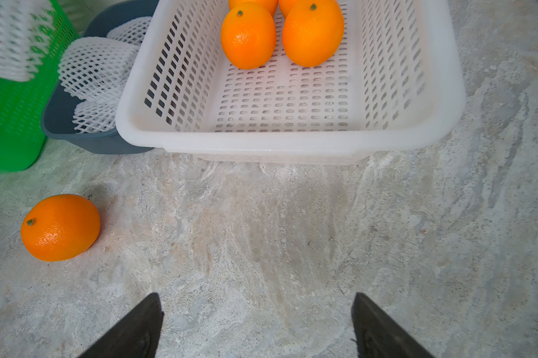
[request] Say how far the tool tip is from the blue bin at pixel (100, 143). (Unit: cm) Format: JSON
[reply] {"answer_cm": 29.0}
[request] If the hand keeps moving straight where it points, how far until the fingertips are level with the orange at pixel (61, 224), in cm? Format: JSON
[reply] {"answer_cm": 12.9}
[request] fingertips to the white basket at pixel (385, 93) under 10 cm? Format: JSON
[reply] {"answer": false}
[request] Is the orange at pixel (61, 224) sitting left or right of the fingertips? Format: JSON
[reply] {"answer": "left"}
